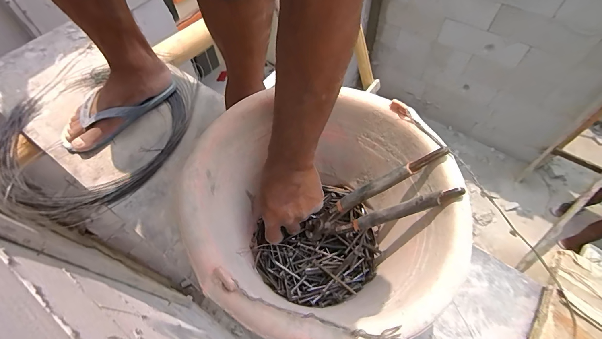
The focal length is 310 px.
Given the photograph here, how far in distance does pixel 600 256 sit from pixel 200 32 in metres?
0.96

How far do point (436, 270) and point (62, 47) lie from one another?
36.05 inches

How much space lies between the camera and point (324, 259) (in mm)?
431

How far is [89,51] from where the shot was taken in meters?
0.72

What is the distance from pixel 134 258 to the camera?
1710 mm

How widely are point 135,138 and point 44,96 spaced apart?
246 mm

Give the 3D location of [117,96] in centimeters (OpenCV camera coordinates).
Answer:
(-33.6, -13.4, 56.1)

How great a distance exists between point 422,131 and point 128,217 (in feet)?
1.53

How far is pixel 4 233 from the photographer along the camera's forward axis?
672 millimetres

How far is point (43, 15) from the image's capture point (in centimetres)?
87.3

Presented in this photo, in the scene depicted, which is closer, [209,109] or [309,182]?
[309,182]

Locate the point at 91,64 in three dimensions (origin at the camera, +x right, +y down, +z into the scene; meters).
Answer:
(-0.475, -0.238, 0.698)

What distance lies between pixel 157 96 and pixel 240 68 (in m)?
0.29

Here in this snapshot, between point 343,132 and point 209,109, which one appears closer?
point 343,132

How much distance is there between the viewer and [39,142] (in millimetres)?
587

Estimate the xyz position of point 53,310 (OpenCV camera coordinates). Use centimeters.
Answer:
(-44.9, 25.6, 55.8)

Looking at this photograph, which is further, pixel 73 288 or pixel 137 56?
pixel 73 288

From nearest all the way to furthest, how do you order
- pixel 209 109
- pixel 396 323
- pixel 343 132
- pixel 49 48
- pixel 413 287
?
1. pixel 396 323
2. pixel 413 287
3. pixel 343 132
4. pixel 209 109
5. pixel 49 48

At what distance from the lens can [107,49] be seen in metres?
0.52

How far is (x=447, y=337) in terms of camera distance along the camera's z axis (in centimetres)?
41.3

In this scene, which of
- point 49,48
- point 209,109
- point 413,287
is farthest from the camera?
point 49,48

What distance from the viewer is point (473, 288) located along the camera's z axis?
0.45 meters

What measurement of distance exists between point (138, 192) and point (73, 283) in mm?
428
